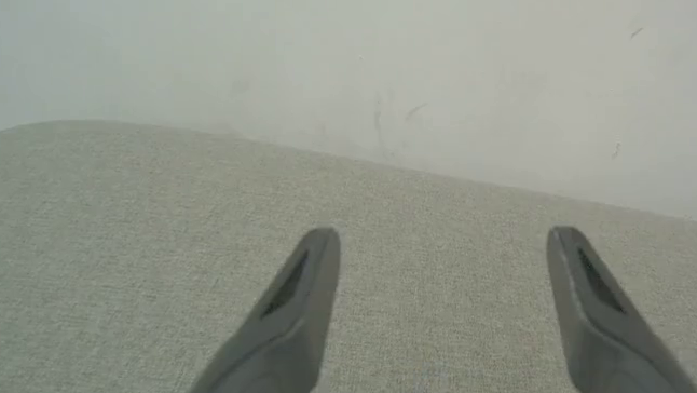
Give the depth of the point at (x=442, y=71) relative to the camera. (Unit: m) 0.517
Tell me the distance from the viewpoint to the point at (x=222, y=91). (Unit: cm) 57.4
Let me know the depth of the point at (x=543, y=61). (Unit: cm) 49.0
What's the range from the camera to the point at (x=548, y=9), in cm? 46.0
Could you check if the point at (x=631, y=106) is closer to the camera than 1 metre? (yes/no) yes
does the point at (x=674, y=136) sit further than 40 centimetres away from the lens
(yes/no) yes
